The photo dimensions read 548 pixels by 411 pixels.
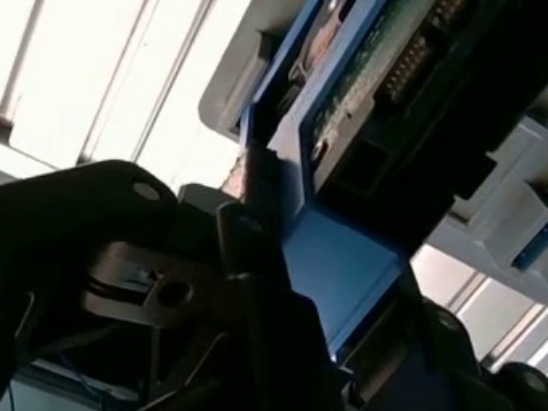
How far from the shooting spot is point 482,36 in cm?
10.6

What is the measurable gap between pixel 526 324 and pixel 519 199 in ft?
0.284

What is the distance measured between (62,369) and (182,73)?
105.8 centimetres

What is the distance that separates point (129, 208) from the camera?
0.102 metres

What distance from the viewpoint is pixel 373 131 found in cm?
11.6

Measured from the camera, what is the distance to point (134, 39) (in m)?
0.275

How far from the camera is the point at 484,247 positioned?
0.984 ft

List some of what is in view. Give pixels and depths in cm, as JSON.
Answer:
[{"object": "blue bracket", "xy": [319, 273], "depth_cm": 12.5}]

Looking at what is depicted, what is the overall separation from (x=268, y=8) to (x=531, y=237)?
149 mm

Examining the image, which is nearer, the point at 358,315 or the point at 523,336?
the point at 358,315

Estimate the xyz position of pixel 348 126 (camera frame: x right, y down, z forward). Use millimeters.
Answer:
(14, -15, 123)

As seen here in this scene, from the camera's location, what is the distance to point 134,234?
0.335ft

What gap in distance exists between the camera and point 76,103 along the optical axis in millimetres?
287

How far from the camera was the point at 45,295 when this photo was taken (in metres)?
0.095

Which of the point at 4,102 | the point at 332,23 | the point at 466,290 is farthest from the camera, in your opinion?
the point at 466,290

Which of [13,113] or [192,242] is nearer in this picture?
[192,242]

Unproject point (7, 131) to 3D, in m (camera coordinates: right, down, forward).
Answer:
(-0.123, -0.034, 0.294)

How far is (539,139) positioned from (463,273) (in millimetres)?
81
